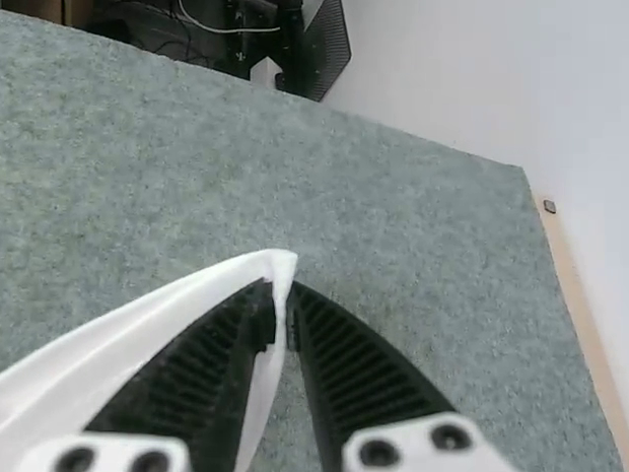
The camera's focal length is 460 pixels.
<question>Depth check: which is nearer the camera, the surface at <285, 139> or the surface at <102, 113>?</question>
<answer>the surface at <102, 113></answer>
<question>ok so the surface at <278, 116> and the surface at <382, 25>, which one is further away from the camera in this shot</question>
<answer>the surface at <382, 25></answer>
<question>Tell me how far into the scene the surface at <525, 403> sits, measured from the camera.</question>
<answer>roughly 358 millimeters</answer>
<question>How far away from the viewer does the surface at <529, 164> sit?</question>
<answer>roughly 571 millimeters</answer>
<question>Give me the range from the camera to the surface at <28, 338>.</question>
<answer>roughly 233 millimeters</answer>
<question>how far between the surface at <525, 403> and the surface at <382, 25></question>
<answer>roughly 798 millimeters</answer>
